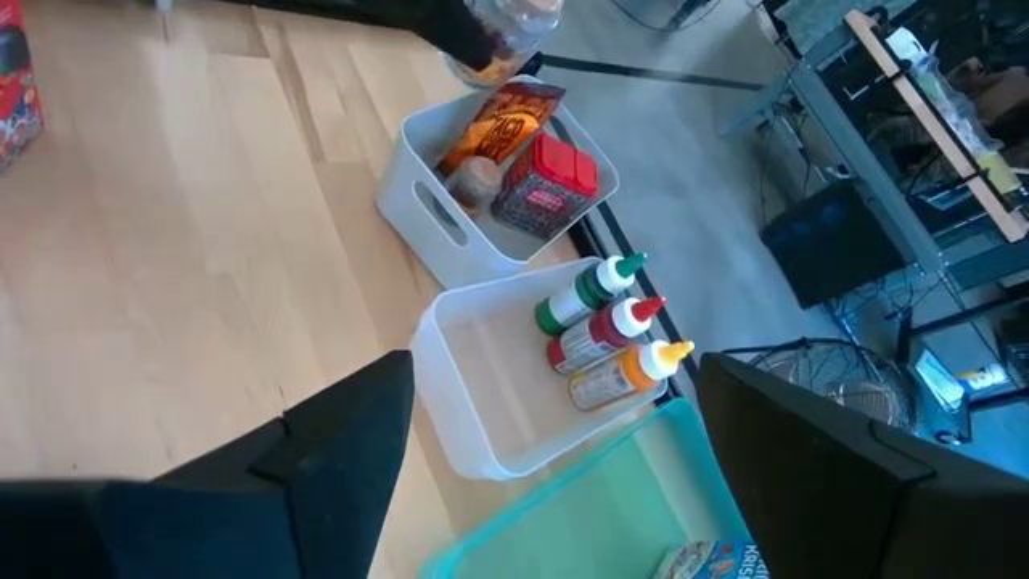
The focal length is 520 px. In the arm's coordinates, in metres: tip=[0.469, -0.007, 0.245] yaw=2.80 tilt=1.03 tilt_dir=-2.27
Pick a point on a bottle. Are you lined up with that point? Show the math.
Bottle: pixel (602, 335)
Going straight down, the gripper lands at: (303, 528)
Gap right in the picture ~ 0.180 m
Gap up in the picture ~ 0.144 m
Picture right, in the arm's axes = (cos(yaw), sin(yaw)) = (cos(2.80), sin(2.80)) = (-0.942, 0.335)
Picture up, in the arm's axes = (-sin(yaw), cos(yaw)) = (-0.335, -0.942)
Move = gap right * picture right + gap up * picture up = 0.180 * (-0.942, 0.335) + 0.144 * (-0.335, -0.942) = (-0.218, -0.075) m
Goal = tip + move = (0.469, -0.007) + (-0.218, -0.075) = (0.251, -0.082) m
Length of the move = sqrt((-0.218)**2 + (-0.075)**2) = 0.231 m
Lined up (within 0.02 m)? 0.231 >= 0.02, so no
